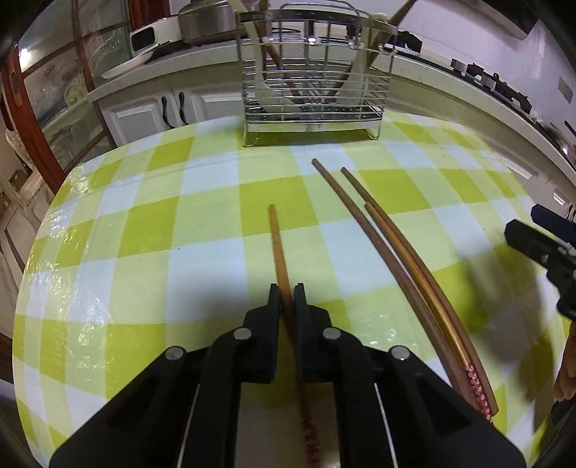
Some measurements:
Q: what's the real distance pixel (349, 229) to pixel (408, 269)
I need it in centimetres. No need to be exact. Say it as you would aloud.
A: five centimetres
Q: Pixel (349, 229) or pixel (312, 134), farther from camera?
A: pixel (312, 134)
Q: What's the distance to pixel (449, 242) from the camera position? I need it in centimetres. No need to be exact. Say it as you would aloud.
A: fifteen centimetres
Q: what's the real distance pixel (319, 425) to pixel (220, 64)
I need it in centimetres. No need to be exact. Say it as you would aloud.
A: fifty-six centimetres
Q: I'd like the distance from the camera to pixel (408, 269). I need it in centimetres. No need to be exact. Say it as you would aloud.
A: fourteen centimetres
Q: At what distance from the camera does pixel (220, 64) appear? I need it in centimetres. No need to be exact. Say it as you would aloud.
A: thirty-five centimetres
